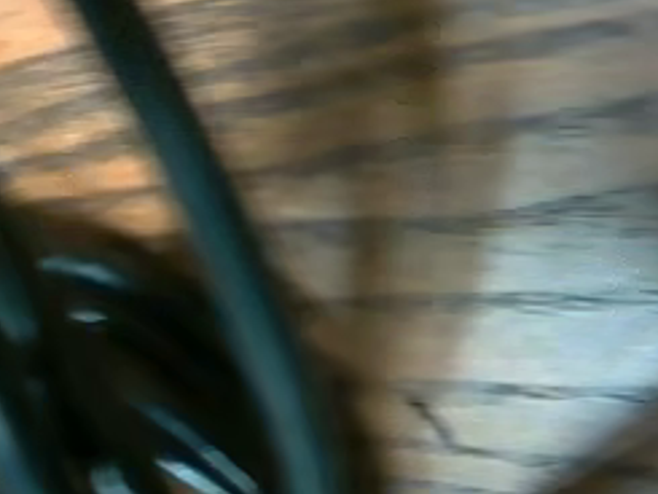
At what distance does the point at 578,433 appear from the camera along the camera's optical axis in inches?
3.45

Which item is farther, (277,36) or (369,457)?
(369,457)

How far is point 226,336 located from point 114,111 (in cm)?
2.8

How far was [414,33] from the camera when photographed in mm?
72

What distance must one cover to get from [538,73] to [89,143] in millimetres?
48

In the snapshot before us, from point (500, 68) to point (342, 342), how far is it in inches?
1.40

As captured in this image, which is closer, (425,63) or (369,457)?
(425,63)

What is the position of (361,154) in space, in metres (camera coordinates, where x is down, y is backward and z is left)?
(-0.008, -0.080, -0.003)

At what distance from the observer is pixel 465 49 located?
0.233ft

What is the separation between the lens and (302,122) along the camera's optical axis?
8.1 centimetres

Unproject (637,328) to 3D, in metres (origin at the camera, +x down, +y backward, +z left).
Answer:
(0.007, -0.079, -0.026)

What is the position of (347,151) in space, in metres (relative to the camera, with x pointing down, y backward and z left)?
(-0.009, -0.080, -0.001)

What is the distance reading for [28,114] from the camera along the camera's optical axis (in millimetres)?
94

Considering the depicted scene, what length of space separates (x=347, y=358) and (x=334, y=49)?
35 millimetres

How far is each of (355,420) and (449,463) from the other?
1.1 centimetres

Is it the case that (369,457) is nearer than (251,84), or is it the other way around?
(251,84)

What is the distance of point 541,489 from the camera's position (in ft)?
0.308

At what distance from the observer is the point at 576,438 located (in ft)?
0.290

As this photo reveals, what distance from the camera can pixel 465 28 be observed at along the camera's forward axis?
70 millimetres

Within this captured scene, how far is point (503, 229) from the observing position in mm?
78
